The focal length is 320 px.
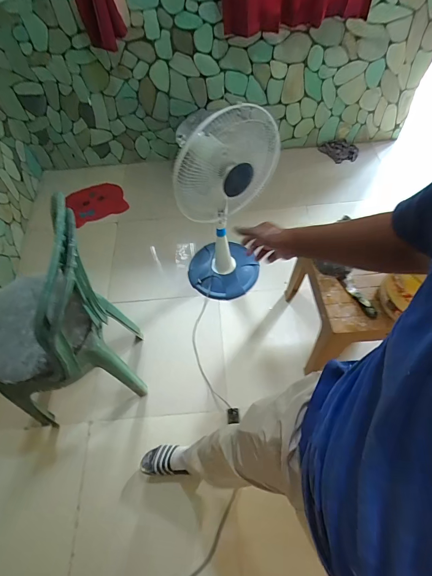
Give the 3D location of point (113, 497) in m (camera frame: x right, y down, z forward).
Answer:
(-0.403, 0.824, 1.262)

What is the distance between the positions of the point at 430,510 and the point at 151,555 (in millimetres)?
1290

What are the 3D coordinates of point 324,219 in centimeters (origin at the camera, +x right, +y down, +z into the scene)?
(73.6, -46.9, 218.6)

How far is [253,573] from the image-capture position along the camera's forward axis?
1111mm

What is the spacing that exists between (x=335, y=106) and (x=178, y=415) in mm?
2164

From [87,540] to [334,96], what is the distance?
8.943ft

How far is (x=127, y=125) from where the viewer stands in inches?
78.06

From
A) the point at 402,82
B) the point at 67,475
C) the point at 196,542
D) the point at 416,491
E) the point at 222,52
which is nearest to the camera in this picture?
the point at 416,491

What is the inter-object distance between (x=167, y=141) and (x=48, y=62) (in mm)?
753

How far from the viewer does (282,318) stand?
5.392 feet

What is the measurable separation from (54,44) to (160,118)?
619 mm

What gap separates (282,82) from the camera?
6.644 feet

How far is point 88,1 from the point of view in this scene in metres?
1.30

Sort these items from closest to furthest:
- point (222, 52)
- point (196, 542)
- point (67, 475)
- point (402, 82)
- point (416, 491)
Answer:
point (416, 491) → point (196, 542) → point (67, 475) → point (222, 52) → point (402, 82)

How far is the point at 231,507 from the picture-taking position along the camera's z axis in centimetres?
120.5

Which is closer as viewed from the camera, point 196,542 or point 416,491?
point 416,491

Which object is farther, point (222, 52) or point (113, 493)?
point (222, 52)

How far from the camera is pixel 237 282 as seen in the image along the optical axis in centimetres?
175.1

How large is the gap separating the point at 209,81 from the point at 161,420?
1787 mm

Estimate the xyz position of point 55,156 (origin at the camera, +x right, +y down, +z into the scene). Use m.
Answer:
(-1.049, -0.862, 2.102)

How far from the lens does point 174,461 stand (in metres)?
1.16

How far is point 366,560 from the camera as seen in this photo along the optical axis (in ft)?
0.93

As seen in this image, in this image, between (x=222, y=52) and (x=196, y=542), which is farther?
(x=222, y=52)
